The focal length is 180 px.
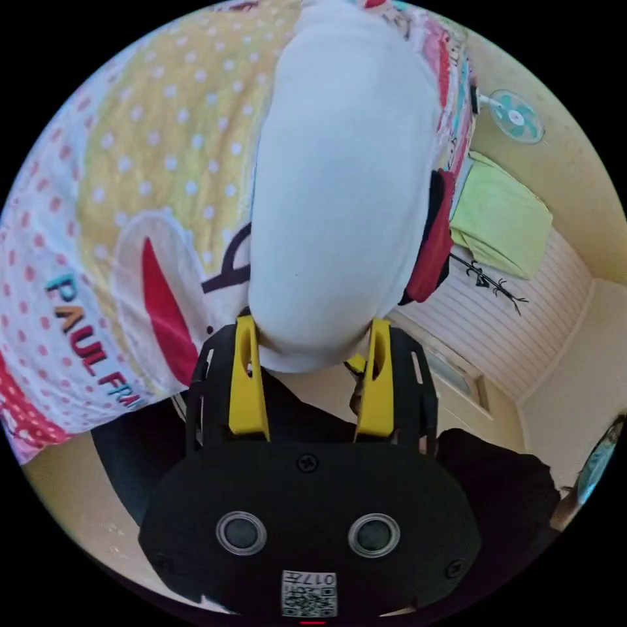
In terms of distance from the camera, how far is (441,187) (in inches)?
11.45

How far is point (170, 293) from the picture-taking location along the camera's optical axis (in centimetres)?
8.6

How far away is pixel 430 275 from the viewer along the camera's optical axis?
0.438 metres

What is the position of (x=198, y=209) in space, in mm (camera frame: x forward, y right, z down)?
(72, -61, -56)

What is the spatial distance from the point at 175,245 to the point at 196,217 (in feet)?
0.061

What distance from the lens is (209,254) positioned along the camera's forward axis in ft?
0.296

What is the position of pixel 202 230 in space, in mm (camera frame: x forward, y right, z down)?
(81, -62, -47)

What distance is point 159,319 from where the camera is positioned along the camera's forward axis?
0.285 ft

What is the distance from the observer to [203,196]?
70 mm

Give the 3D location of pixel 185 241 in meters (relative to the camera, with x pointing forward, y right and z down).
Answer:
(0.078, -0.071, -0.041)

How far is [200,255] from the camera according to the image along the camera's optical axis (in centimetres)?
8.8

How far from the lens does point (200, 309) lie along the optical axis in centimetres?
10.6

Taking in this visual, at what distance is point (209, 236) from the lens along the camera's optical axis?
85mm
